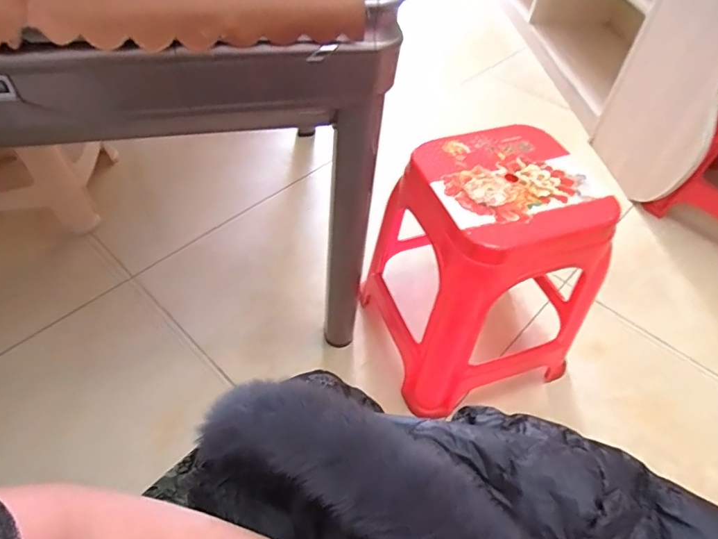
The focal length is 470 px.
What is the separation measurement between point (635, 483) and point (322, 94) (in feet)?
1.81

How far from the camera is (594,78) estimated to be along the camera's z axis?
2.25 metres

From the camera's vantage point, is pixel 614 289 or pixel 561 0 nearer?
pixel 614 289

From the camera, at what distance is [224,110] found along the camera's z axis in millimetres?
599

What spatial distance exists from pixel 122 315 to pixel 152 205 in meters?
0.42

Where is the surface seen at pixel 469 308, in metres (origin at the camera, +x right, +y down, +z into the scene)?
(0.184, 0.064, 0.792)

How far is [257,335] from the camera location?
1.13 m

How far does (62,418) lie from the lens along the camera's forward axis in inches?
38.99

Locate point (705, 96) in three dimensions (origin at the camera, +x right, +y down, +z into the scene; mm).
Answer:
(860, -430, 1193)

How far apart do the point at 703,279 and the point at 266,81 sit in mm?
1350

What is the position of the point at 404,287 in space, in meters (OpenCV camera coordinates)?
(0.117, 0.048, 1.246)

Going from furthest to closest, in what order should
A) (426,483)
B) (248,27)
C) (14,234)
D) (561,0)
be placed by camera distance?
1. (561,0)
2. (14,234)
3. (248,27)
4. (426,483)

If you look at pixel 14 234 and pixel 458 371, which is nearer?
pixel 458 371

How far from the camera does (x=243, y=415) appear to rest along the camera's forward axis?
1.363ft

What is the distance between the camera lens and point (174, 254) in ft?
4.22

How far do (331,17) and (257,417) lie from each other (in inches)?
16.87

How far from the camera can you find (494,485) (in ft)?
1.32

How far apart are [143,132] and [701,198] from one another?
1.47 m

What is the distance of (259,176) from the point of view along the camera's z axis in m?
1.51

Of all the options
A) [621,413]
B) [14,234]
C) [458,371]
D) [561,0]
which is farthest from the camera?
[561,0]

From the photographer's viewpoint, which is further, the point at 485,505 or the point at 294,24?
the point at 294,24

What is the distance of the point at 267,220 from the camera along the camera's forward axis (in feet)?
4.55

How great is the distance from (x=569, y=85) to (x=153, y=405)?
1949mm
